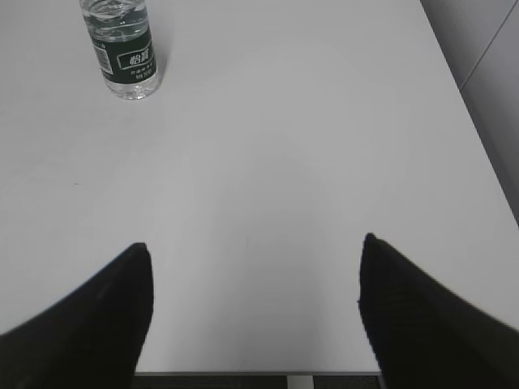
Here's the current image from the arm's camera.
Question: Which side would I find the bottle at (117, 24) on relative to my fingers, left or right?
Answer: Left

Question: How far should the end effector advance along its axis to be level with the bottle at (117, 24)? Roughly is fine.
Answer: 31 cm

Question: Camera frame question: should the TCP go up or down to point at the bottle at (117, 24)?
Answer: Up

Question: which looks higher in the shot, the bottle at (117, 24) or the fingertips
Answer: The bottle at (117, 24)

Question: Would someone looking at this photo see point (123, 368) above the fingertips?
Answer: No

